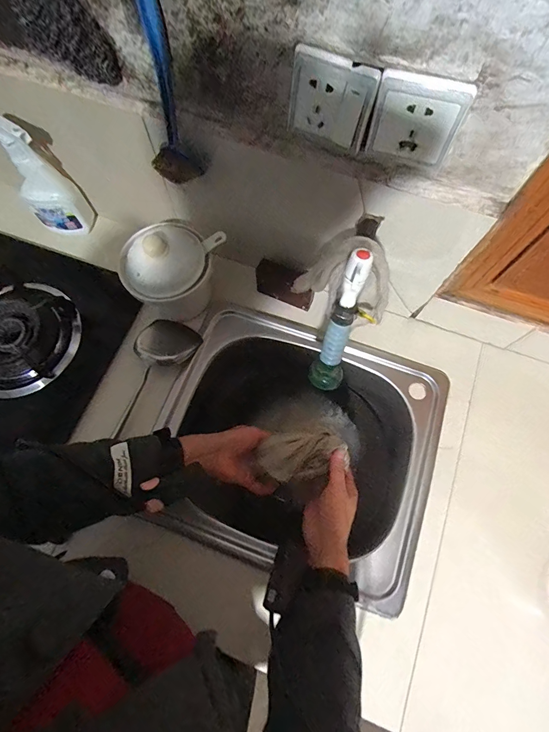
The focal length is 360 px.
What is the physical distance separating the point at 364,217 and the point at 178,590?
630 mm

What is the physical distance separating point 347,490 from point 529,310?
0.423 meters

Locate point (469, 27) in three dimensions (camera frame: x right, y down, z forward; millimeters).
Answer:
(174, -302, 324)

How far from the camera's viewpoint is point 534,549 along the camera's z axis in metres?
0.569

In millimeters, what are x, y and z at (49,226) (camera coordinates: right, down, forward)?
(-574, -357, 927)

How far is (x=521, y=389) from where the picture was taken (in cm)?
67.4

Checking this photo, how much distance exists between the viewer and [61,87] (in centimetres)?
82.8

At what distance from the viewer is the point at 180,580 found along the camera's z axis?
56.8 centimetres

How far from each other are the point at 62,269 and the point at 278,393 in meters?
0.565

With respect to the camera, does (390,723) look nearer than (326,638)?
No

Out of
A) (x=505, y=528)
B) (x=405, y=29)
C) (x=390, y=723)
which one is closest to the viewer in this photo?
(x=405, y=29)

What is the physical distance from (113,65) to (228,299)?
0.407 meters

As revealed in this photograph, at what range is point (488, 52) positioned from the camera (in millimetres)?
332

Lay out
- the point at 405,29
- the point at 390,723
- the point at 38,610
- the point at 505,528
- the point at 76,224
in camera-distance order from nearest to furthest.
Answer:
1. the point at 405,29
2. the point at 38,610
3. the point at 390,723
4. the point at 505,528
5. the point at 76,224

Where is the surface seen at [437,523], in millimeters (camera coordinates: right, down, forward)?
(260, 251, 580)

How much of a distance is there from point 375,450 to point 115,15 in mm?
804

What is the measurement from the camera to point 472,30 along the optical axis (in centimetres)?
32.5

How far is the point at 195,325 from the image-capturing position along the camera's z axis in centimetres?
70.6

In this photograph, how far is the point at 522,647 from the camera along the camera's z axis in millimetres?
527

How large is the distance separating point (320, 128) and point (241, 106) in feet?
0.395

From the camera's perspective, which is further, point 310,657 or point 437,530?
point 437,530

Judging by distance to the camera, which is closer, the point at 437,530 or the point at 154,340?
the point at 437,530

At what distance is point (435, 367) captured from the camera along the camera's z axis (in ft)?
2.171
